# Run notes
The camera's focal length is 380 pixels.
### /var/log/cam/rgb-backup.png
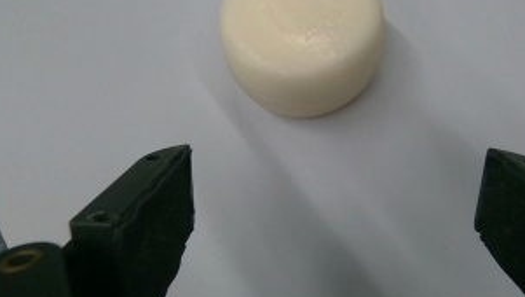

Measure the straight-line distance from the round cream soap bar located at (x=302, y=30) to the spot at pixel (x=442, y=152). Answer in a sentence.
In the real scene, the round cream soap bar located at (x=302, y=30) and the spot at pixel (x=442, y=152) are separated by 3.0 inches, point to point.
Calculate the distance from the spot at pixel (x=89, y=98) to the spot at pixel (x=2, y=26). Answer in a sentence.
In the real scene, the spot at pixel (x=89, y=98) and the spot at pixel (x=2, y=26) are separated by 2.8 inches, point to point.
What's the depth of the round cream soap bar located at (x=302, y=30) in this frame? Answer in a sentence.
The estimated depth of the round cream soap bar located at (x=302, y=30) from the camera is 5.5 inches.
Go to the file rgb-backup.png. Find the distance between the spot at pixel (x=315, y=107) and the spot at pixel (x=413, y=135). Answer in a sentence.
The real-world distance between the spot at pixel (x=315, y=107) and the spot at pixel (x=413, y=135) is approximately 1.8 inches.
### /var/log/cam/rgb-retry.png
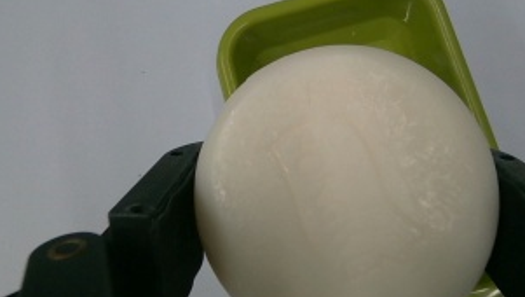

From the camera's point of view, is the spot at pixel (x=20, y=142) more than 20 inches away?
Nope
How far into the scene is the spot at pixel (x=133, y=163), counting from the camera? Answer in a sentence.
Relative to the camera, the spot at pixel (x=133, y=163) sits at a depth of 7.4 inches.
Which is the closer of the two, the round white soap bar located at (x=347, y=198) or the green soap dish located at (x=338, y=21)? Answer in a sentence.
Of the two, the round white soap bar located at (x=347, y=198) and the green soap dish located at (x=338, y=21), the one nearest the camera is the round white soap bar.
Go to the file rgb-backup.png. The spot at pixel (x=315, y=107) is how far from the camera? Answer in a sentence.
The z-distance from the camera to the spot at pixel (x=315, y=107) is 5.8 inches.
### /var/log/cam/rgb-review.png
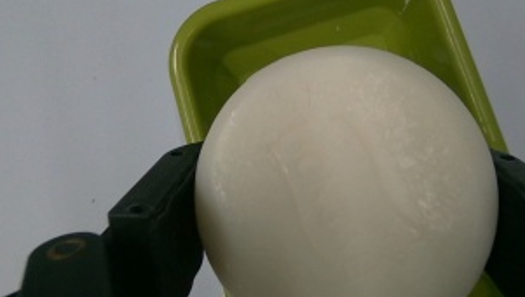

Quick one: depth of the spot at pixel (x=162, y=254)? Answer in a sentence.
In camera coordinates, the spot at pixel (x=162, y=254) has a depth of 2.8 inches.
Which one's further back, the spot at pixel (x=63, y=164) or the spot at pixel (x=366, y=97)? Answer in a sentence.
Between the spot at pixel (x=63, y=164) and the spot at pixel (x=366, y=97), the object deeper in the scene is the spot at pixel (x=63, y=164).
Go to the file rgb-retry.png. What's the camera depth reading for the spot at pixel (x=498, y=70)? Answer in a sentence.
From the lens, the spot at pixel (x=498, y=70) is about 6.5 inches away.
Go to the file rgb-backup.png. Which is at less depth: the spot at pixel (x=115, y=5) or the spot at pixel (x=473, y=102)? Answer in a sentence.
Looking at the spot at pixel (x=115, y=5) and the spot at pixel (x=473, y=102), the camera sits closer to the spot at pixel (x=473, y=102).
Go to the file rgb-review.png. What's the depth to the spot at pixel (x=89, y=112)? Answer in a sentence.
Looking through the camera, the spot at pixel (x=89, y=112) is about 6.6 inches away.
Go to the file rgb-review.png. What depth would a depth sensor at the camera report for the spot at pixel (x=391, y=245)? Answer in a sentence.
The distance between the lens and the spot at pixel (x=391, y=245) is 2.7 inches.
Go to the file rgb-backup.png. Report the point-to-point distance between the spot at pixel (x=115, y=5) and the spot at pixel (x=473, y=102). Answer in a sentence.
Going straight from the spot at pixel (x=115, y=5) to the spot at pixel (x=473, y=102) covers 7.1 inches.
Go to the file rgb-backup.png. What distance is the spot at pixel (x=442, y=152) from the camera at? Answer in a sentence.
In camera coordinates, the spot at pixel (x=442, y=152) has a depth of 5.9 inches.
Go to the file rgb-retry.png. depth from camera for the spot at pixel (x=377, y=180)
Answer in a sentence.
The spot at pixel (x=377, y=180) is at a depth of 2.8 inches.
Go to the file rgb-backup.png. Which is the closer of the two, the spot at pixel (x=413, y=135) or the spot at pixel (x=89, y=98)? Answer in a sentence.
Comparing how far the spot at pixel (x=413, y=135) and the spot at pixel (x=89, y=98) are from the camera, the nearer is the spot at pixel (x=413, y=135).
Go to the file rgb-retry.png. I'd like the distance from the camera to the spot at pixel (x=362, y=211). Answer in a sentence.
Along the camera's viewing axis, the spot at pixel (x=362, y=211) is 2.8 inches out.
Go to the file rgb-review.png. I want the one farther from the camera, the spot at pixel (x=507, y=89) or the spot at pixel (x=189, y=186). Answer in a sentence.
Between the spot at pixel (x=189, y=186) and the spot at pixel (x=507, y=89), the one that lies farther from the camera is the spot at pixel (x=507, y=89).
